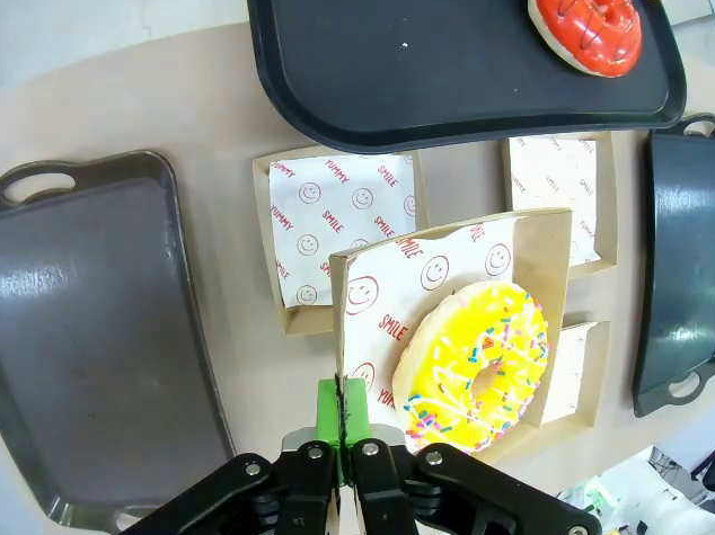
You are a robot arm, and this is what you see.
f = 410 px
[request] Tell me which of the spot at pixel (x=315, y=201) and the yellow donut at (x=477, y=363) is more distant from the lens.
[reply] spot at pixel (x=315, y=201)
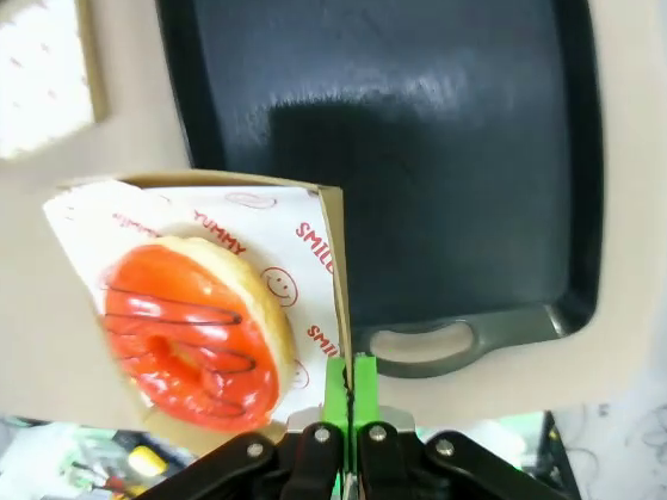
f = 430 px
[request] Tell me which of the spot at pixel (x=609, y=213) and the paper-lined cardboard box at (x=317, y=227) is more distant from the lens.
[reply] spot at pixel (x=609, y=213)
